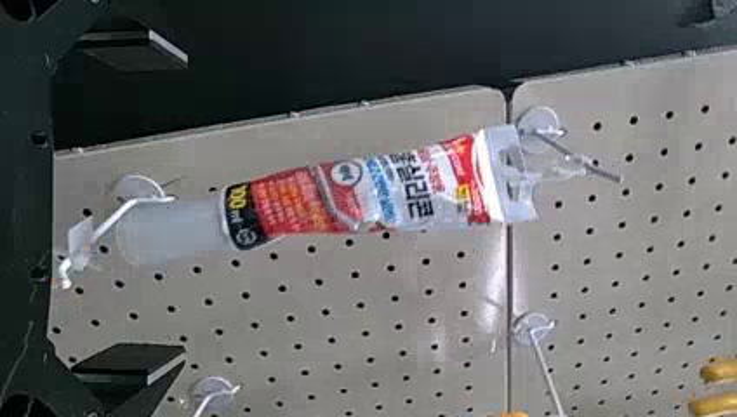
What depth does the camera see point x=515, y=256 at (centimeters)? 31.2 cm
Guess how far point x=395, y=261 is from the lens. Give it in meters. 0.299 m
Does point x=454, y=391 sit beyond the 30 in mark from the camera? nope
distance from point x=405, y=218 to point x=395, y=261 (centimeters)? 11.9 cm
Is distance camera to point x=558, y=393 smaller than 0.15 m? nope
